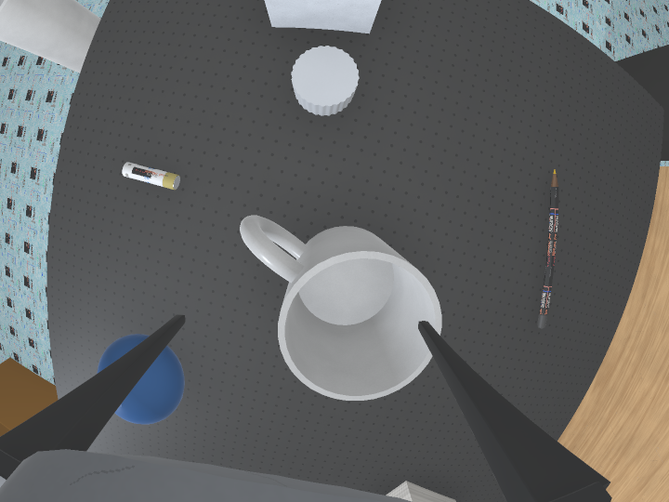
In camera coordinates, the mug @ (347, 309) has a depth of 22.2 centimeters.
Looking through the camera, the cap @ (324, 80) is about 17.3 centimeters away.
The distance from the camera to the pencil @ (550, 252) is 22.1 centimeters.
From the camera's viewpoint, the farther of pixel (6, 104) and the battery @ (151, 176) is pixel (6, 104).
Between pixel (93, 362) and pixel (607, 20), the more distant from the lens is pixel (607, 20).
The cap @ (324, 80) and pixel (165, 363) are 20.5 centimeters apart.
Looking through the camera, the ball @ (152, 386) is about 17.3 centimeters away.
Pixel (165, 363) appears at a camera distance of 18.8 centimeters.
